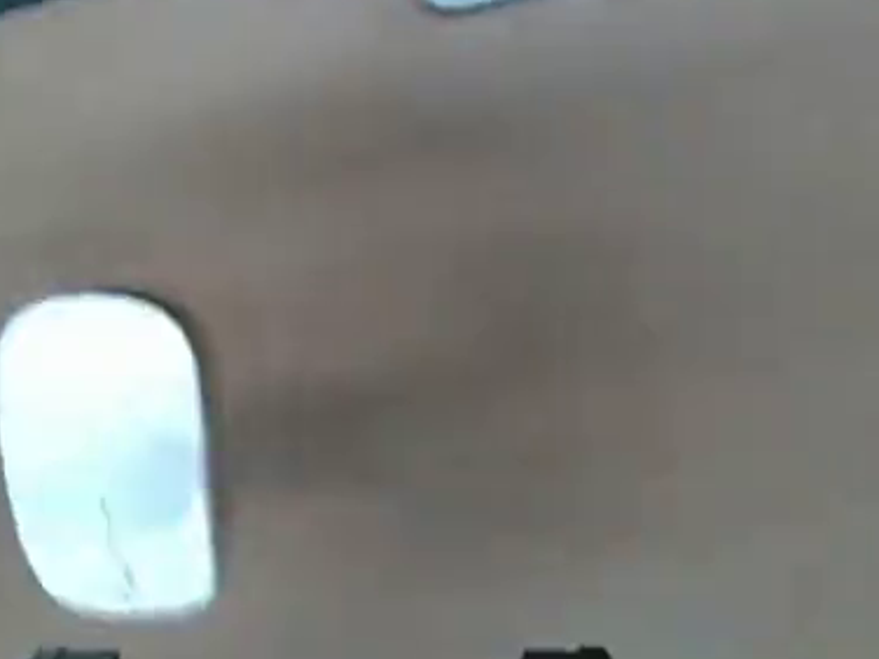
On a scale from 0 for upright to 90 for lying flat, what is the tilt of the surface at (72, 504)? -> 86°
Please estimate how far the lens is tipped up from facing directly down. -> 23°
